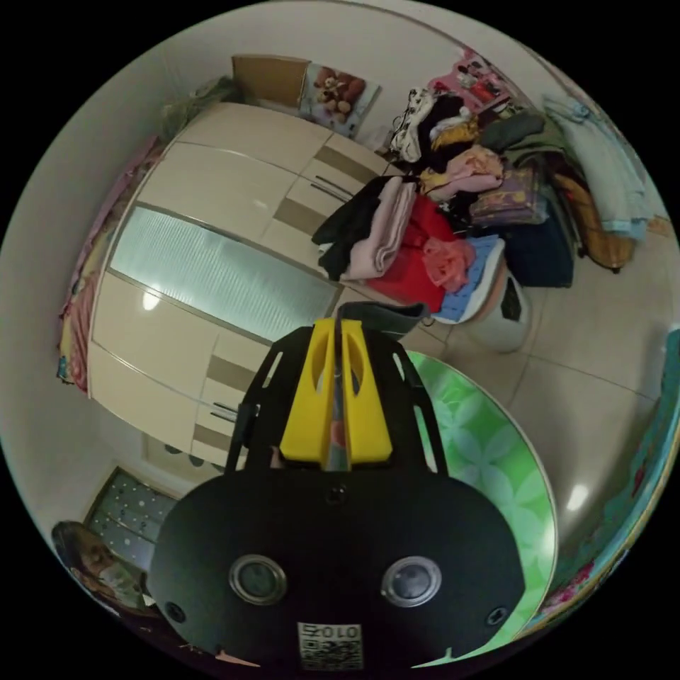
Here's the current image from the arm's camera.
[request] Are the camera and point x=222, y=449 less than 2 metres apart?
[reply] Yes
[request] Tell me the distance between the camera and the cream wardrobe seen at x=212, y=241.
[reply] Approx. 0.768 metres
